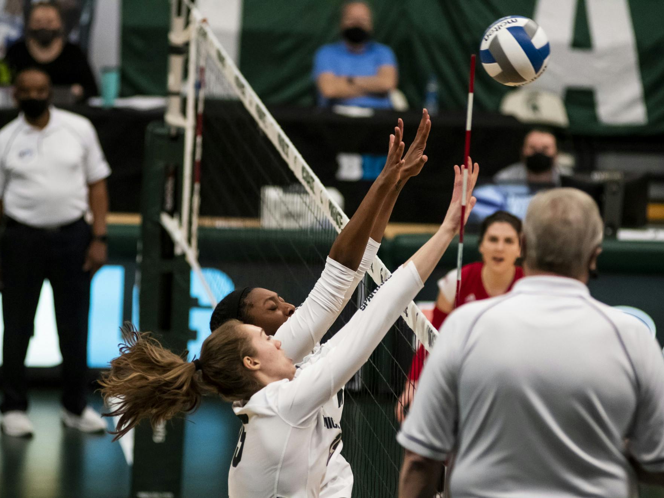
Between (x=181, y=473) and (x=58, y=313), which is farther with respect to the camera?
(x=58, y=313)

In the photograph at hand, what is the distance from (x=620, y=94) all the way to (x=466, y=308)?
71.9 feet

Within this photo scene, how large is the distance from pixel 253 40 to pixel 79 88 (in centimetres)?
587

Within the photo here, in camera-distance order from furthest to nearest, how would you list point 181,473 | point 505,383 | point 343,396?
point 181,473, point 343,396, point 505,383

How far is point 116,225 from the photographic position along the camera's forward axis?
15328mm

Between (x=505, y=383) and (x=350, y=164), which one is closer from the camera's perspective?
(x=505, y=383)

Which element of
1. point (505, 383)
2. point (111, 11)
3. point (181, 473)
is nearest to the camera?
point (505, 383)

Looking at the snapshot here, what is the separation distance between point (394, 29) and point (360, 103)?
4.87 meters

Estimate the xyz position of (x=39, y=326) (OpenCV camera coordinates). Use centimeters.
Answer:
(-221, 58, 1492)

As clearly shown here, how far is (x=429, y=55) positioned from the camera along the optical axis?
996 inches

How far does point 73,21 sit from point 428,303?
34.5ft

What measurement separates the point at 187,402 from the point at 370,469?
3405 millimetres

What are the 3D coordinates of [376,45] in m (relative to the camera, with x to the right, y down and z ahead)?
(0.49, -2.22, 21.61)

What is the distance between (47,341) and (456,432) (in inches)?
430

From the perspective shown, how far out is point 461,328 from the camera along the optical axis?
13.9ft

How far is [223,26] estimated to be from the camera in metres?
24.9

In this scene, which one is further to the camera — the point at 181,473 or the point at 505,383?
the point at 181,473

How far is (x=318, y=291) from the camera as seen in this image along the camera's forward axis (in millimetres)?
6164

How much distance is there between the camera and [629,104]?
25873mm

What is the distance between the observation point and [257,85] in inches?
990

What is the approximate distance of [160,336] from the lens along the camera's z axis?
1015 cm

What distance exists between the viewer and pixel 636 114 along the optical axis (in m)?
25.9

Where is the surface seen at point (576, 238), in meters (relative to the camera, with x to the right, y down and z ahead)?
(0.52, -0.02, 4.20)
